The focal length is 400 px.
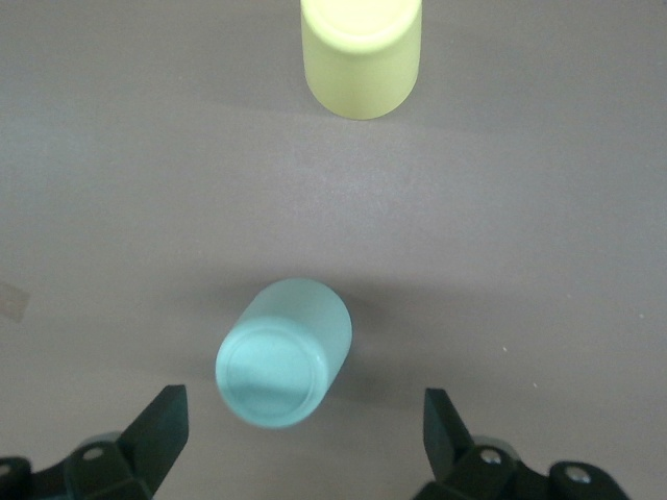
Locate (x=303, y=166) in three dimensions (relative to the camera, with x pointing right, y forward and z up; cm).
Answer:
(-2.2, 27.3, 5.8)

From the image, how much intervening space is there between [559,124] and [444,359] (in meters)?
0.173

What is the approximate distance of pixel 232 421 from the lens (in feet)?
0.936

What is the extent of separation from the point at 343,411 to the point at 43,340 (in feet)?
0.736

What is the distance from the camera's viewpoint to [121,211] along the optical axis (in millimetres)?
283

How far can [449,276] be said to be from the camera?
0.888ft

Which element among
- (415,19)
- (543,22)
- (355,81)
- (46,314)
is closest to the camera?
(415,19)

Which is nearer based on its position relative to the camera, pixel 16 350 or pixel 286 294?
pixel 286 294

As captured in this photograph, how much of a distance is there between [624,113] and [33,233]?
1.355ft

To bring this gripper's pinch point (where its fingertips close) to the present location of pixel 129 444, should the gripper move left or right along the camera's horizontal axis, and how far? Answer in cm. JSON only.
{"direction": "left", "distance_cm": 4.8}

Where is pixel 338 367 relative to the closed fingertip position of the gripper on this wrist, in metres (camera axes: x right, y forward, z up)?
(0.012, 0.070, -0.007)

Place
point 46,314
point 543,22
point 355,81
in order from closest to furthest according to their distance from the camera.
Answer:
point 355,81 < point 543,22 < point 46,314

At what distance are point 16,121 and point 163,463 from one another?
28.3cm

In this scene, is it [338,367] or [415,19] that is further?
[338,367]

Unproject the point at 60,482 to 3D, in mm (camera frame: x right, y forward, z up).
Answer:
(-68, 100, -58)

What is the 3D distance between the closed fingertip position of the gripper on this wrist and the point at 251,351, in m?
0.044

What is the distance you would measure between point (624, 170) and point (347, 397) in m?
0.238

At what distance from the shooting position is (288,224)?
0.276 meters

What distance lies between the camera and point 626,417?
0.267 metres

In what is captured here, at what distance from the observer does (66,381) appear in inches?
11.50

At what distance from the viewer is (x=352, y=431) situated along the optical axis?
280mm

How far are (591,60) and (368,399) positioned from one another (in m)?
0.268

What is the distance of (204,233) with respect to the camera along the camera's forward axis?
280mm

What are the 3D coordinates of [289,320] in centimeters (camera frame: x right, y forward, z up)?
(-2.3, 19.6, -3.3)

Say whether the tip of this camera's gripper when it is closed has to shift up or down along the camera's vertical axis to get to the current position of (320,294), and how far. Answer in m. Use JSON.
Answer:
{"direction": "up", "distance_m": 0.033}

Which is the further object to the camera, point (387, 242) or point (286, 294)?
point (387, 242)

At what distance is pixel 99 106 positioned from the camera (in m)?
0.280
